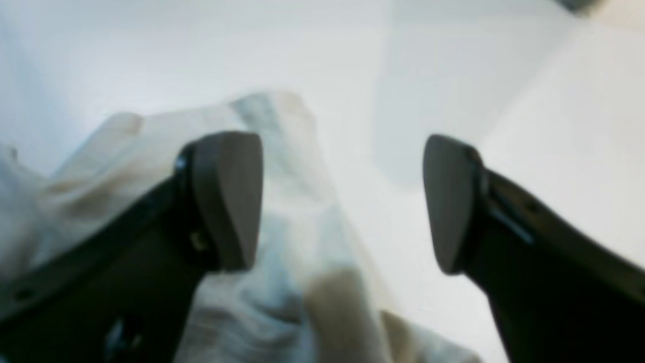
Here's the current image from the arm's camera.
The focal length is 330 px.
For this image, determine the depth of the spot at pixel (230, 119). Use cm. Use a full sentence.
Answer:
The spot at pixel (230, 119) lies at roughly 24 cm from the camera.
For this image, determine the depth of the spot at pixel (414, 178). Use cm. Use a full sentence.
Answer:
The spot at pixel (414, 178) lies at roughly 24 cm from the camera.
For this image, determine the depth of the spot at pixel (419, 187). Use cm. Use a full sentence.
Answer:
The spot at pixel (419, 187) lies at roughly 23 cm from the camera.
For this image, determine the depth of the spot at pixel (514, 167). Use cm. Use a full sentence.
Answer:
The spot at pixel (514, 167) lies at roughly 25 cm from the camera.
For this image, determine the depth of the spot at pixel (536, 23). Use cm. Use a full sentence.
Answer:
The spot at pixel (536, 23) lies at roughly 31 cm from the camera.
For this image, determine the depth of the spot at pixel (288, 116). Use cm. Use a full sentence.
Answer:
The spot at pixel (288, 116) lies at roughly 25 cm from the camera.
